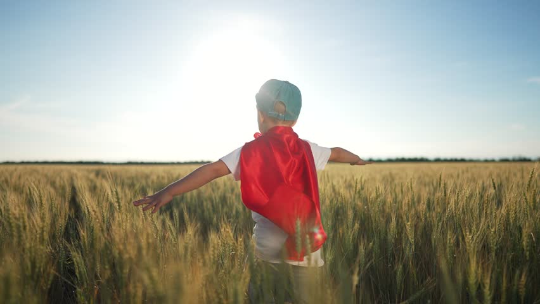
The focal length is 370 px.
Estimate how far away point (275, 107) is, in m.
1.37
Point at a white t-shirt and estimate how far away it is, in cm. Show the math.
Location: (265, 227)
Edge pixels: (241, 147), (279, 262)
Apparent span = sqrt((279 - 241)^2 + (262 - 147)^2) = 121 px
Actual span ≈ 42.4 cm
Distance = focal length * actual span / apparent span = 370 * 42.4 / 121 = 129.7 cm
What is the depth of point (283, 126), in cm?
136.4
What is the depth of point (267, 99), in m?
1.37
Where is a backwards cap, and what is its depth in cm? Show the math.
Location: (281, 95)
Edge pixels: (258, 91), (301, 107)
Apparent span = sqrt((301 - 258)^2 + (107 - 91)^2) = 46 px
Actual span ≈ 16.6 cm
Distance = focal length * actual span / apparent span = 370 * 16.6 / 46 = 133.5 cm
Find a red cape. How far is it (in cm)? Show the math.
Location: (283, 188)
Edge pixels: (264, 133), (307, 253)
Apparent span = sqrt((307 - 264)^2 + (253 - 133)^2) = 127 px
Actual span ≈ 43.5 cm
Distance = focal length * actual span / apparent span = 370 * 43.5 / 127 = 126.7 cm
